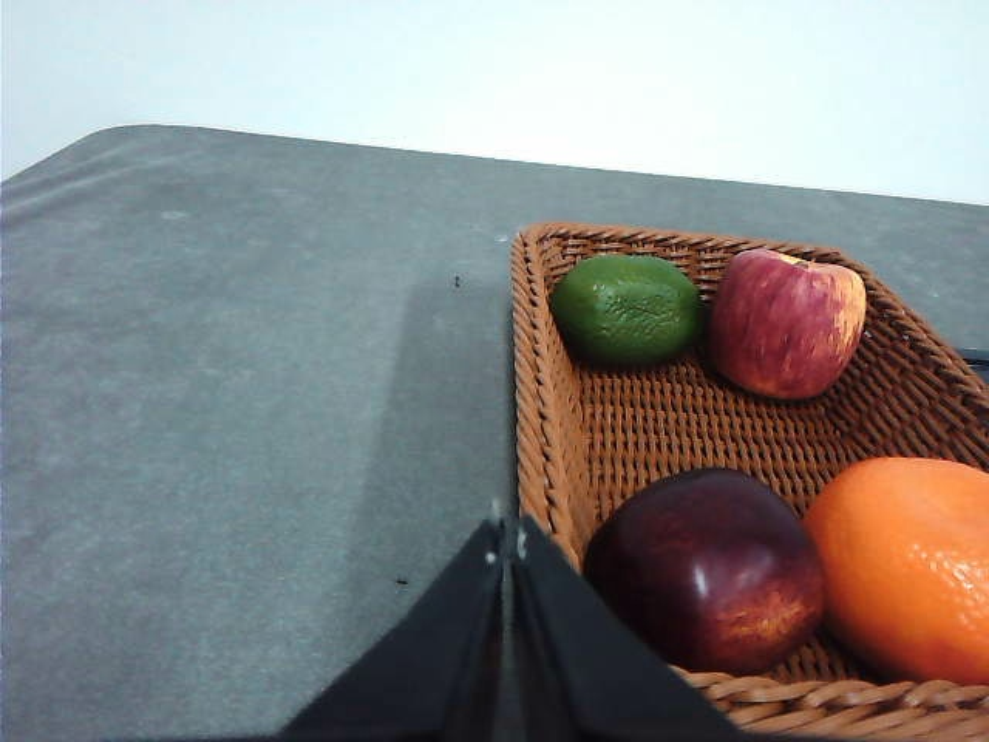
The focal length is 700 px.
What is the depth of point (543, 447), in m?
0.229
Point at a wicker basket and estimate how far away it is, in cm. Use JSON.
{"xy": [603, 433], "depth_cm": 32.8}
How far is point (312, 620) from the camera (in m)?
0.241
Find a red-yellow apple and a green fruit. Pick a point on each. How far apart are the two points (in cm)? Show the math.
Red-yellow apple: pixel (788, 316), depth ≈ 32.5 cm
Green fruit: pixel (626, 309), depth ≈ 34.2 cm
Offset in the image plane ≈ 7.2 cm
Depth offset = 34.2 − 32.5 = 1.7 cm
Straight-line distance = √(offset in the image plane² + depth offset²) = √(7.2² + 1.7²) = 7.4 cm
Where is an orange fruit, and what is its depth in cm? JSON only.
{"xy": [898, 526], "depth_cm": 21.3}
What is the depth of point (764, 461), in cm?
32.5
